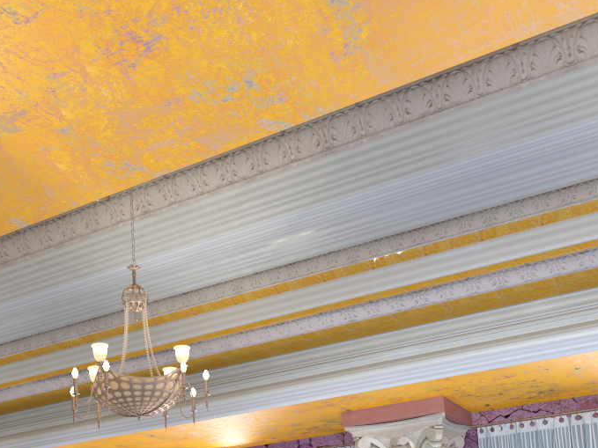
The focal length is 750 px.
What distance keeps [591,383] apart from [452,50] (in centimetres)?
530

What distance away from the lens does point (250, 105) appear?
9.06ft

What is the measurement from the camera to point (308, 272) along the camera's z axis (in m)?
6.48

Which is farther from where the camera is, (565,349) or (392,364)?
(392,364)

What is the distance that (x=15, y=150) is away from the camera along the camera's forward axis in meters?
2.87

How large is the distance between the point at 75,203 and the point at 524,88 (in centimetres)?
335

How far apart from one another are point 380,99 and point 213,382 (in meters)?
3.30

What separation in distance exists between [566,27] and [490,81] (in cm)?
52

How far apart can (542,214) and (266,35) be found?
3.81 m

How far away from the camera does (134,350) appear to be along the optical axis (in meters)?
7.27

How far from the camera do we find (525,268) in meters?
6.01

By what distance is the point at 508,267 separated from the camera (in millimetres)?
6031

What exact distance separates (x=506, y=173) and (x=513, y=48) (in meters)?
0.82

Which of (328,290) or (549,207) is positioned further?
(328,290)

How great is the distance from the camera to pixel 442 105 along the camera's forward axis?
18.6 ft

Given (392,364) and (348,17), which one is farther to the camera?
(392,364)

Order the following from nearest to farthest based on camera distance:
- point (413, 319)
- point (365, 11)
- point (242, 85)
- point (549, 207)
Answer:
point (365, 11)
point (242, 85)
point (549, 207)
point (413, 319)

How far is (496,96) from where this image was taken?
5550mm

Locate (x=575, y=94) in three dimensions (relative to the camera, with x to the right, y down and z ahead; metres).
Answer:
(1.76, -0.77, 5.39)

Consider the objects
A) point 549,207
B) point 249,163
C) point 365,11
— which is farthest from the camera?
point 249,163

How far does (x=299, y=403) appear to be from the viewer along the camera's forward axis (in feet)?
22.8

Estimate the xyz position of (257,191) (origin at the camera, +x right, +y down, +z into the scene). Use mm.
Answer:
(-326, -235, 6272)

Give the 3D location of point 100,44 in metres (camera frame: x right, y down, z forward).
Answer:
(-0.58, -0.50, 2.44)
